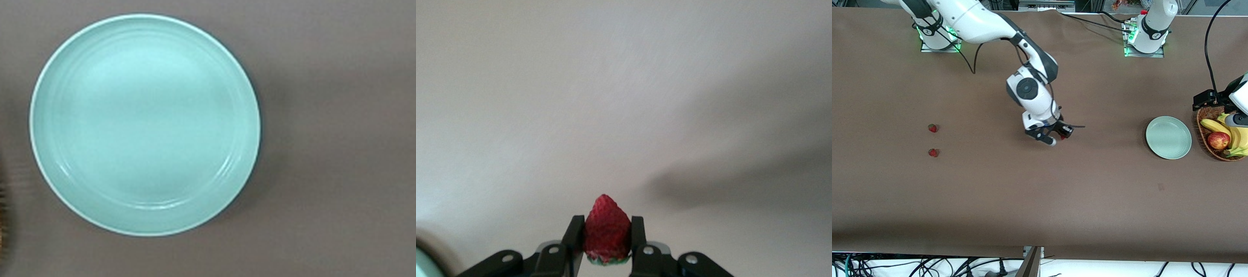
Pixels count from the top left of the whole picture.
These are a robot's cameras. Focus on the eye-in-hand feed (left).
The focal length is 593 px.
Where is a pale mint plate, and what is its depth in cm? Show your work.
Location: (146, 122)
Edges: (29, 125), (261, 125)
Span in pixels = 261 - 29 = 232 px
Physical span ≈ 19.9 cm
Depth = focal length · physical span / span in pixels = 593 · 19.9 / 232 = 50.9 cm
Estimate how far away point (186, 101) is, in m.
0.52
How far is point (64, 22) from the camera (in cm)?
51.0
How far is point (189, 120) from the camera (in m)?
0.53
